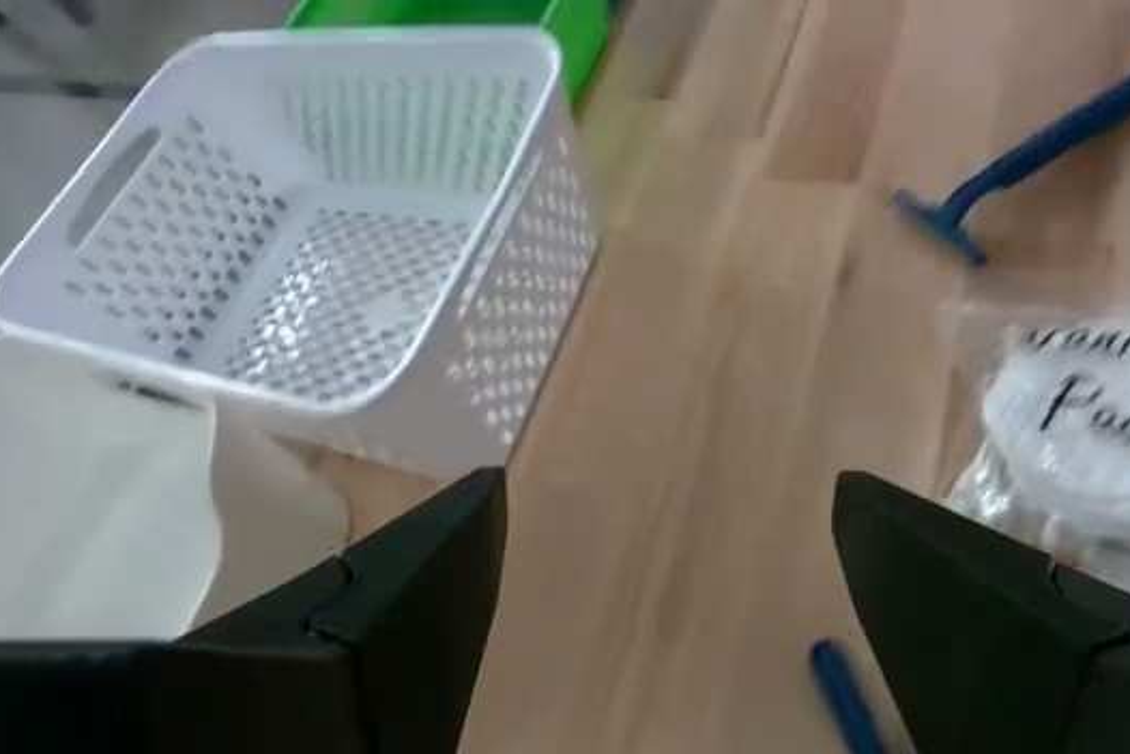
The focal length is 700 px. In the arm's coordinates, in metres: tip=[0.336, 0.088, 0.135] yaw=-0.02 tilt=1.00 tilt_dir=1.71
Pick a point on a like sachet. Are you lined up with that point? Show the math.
Like sachet: at (1113, 419)
Where the gripper would land, going straight down: (746, 690)
Offset right in the image ≈ 0.103 m
Offset up in the image ≈ 0.050 m
Image right, in the arm's axes = (cos(yaw), sin(yaw)) = (cos(-0.02), sin(-0.02)) = (1.000, -0.020)
Image up, in the arm's axes = (-sin(yaw), cos(yaw)) = (0.020, 1.000)
Move = offset right × image right + offset up × image up = 0.103 × (1.000, -0.020) + 0.050 × (0.020, 1.000) = (0.104, 0.048) m
Goal = tip + move = (0.336, 0.088) + (0.104, 0.048) = (0.440, 0.136) m
Length of the move = √(0.104² + 0.048²) = 0.115 m
Lined up (within 0.02 m)? 0.115 ≥ 0.02, so no
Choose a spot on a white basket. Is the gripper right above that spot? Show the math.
White basket: at (310, 258)
Where the gripper would land, going straight down: (746, 690)
Offset right in the image ≈ -0.183 m
Offset up in the image ≈ 0.198 m
Image right, in the arm's axes = (cos(yaw), sin(yaw)) = (cos(-0.02), sin(-0.02)) = (1.000, -0.020)
Image up, in the arm's axes = (-sin(yaw), cos(yaw)) = (0.020, 1.000)
Move = offset right × image right + offset up × image up = -0.183 × (1.000, -0.020) + 0.198 × (0.020, 1.000) = (-0.179, 0.202) m
Goal = tip + move = (0.336, 0.088) + (-0.179, 0.202) = (0.157, 0.290) m
Length of the move = √((-0.179)² + 0.202²) = 0.270 m
Lined up (within 0.02 m)? 0.270 ≥ 0.02, so no
